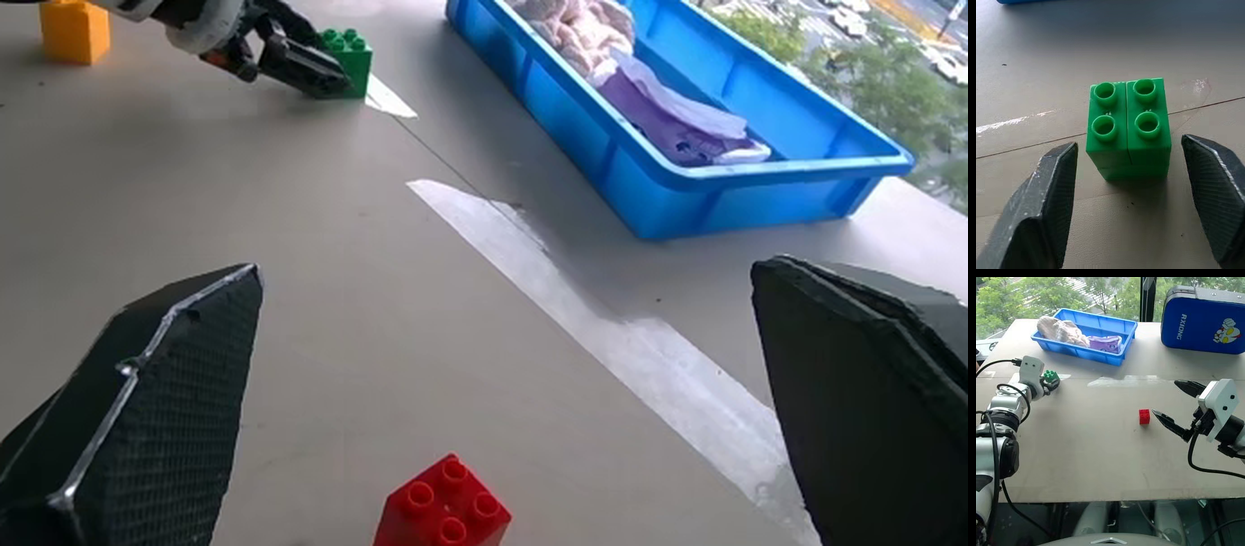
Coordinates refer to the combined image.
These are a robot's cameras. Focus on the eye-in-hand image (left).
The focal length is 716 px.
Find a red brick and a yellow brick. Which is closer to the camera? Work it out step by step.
Red brick: pixel (439, 532), depth ≈ 21.7 cm
Yellow brick: pixel (74, 28), depth ≈ 43.9 cm
Comparison: 21.7 < 43.9
Answer: red brick
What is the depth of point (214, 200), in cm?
37.3
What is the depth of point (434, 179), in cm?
43.3
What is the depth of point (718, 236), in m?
0.454
